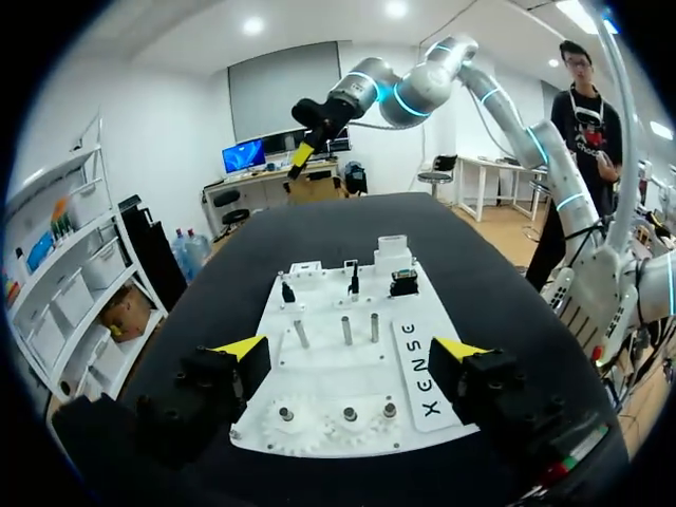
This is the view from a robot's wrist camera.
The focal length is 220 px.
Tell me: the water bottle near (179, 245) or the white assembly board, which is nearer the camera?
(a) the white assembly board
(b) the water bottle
(a) the white assembly board

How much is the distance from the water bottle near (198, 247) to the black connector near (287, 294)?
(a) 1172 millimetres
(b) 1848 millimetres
(b) 1848 millimetres

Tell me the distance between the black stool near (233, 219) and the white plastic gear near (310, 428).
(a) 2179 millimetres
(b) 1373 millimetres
(a) 2179 millimetres

